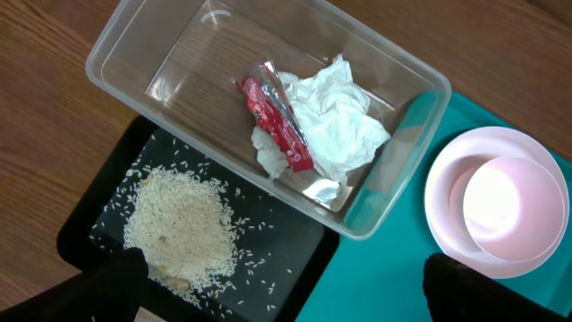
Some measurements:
The distance of the whitish bowl located at (500,210) from the pink plate located at (440,192) is about 0.087 m.
From where the picture was taken, the red wrapper located at (277,116) is about 0.323 m away.
The estimated distance from the rice located at (183,228) to the point at (419,216) is 0.298 m.
The camera is separated from the whitish bowl located at (500,210) by 0.372 m.
The actual distance between the point at (160,215) and the red wrapper located at (277,116) is close to 0.186 m.
In this image, the depth of the rice located at (183,228) is roughly 0.353 m.
